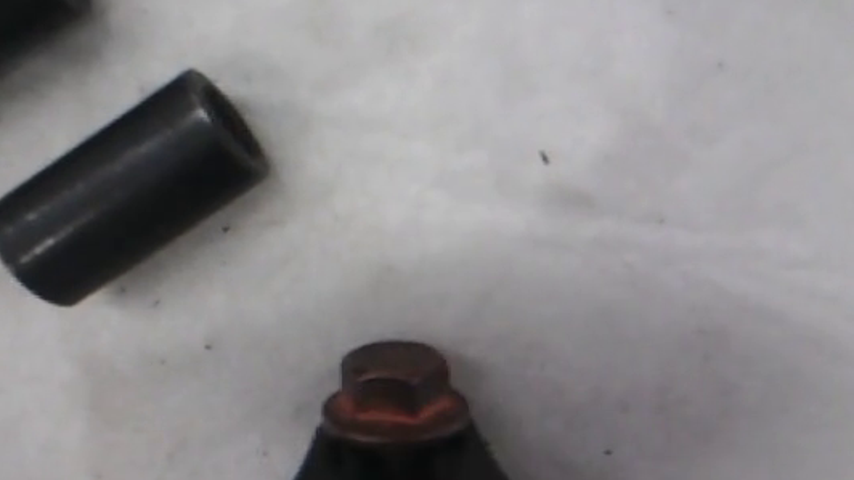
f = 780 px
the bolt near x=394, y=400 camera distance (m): 0.102
